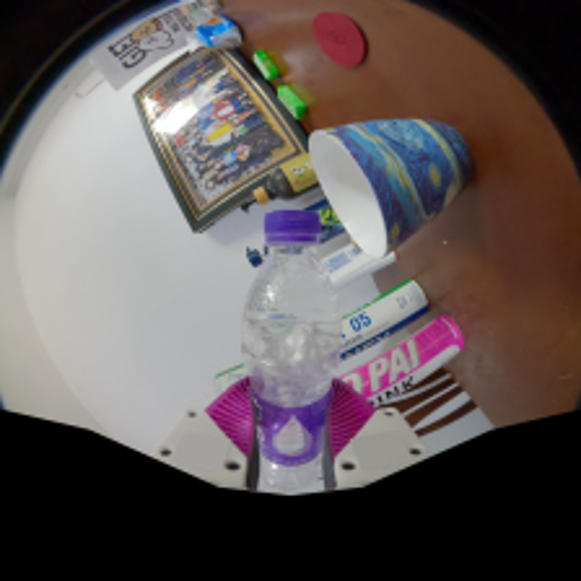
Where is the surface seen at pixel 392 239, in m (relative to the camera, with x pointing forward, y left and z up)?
(0.113, -0.055, 0.027)

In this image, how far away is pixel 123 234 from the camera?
1.787 feet

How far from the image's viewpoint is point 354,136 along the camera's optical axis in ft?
0.31

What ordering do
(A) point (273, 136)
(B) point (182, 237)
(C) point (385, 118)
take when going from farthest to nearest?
(B) point (182, 237), (A) point (273, 136), (C) point (385, 118)

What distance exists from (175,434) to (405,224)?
151mm

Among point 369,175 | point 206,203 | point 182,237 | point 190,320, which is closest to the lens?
point 369,175

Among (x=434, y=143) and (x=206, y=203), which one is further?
(x=206, y=203)

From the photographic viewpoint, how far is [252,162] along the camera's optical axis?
1.476ft

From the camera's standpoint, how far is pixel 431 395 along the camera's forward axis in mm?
551

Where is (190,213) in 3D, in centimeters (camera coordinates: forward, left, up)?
(48.9, 24.5, 18.2)

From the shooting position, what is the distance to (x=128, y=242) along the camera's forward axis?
1.811 ft

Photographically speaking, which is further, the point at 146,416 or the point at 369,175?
the point at 146,416

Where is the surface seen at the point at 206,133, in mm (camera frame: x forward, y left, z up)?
(428, 211, 383)

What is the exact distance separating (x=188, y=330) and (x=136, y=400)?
0.52 m

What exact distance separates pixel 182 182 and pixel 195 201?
0.07 meters

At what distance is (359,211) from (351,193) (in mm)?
16

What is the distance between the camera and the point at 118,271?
0.57 m

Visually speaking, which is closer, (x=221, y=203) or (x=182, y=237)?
(x=221, y=203)

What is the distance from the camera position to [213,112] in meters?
0.41

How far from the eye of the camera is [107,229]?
0.54 meters

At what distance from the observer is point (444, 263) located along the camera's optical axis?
223 millimetres

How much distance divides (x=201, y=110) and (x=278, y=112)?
0.21 meters

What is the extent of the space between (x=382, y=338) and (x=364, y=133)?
0.995 ft
